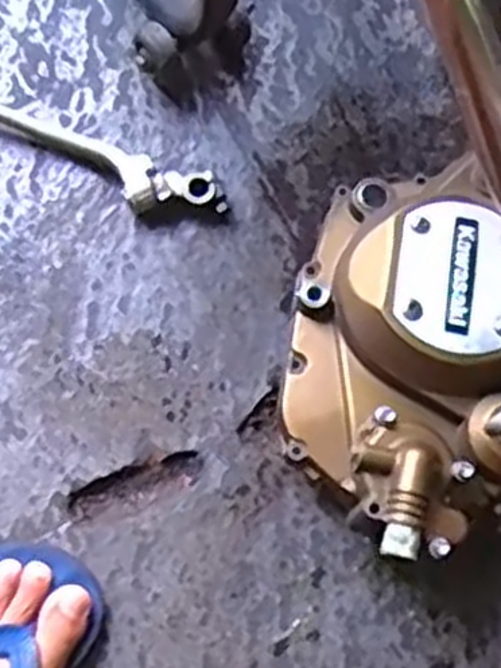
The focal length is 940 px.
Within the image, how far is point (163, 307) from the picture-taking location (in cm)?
68.1

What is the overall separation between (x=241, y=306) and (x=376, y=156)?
16.0 centimetres

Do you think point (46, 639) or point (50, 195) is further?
point (50, 195)

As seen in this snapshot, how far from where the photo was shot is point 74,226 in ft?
2.257

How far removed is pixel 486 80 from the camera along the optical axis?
1.262 ft

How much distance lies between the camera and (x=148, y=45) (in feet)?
2.222

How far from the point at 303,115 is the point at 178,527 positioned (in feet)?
1.068

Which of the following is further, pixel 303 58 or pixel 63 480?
pixel 303 58

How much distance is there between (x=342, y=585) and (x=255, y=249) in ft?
0.803

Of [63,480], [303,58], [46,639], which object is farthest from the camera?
[303,58]

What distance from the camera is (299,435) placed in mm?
626

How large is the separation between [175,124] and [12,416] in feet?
0.827

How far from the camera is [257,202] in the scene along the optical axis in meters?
0.705

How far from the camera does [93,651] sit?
61.1 cm

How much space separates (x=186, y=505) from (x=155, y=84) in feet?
1.051

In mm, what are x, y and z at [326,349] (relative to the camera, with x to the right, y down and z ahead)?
(51, 10, 637)

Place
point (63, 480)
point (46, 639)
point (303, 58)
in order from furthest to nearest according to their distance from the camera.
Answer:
point (303, 58), point (63, 480), point (46, 639)

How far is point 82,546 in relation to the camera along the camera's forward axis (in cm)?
63.9

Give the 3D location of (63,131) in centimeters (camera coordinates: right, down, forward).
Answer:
(-14.2, -15.4, 70.6)

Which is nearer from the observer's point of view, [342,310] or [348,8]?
[342,310]

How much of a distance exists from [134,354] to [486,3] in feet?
1.221

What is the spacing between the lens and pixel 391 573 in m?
0.646

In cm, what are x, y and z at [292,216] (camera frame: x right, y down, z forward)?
(3.1, -8.8, 70.6)
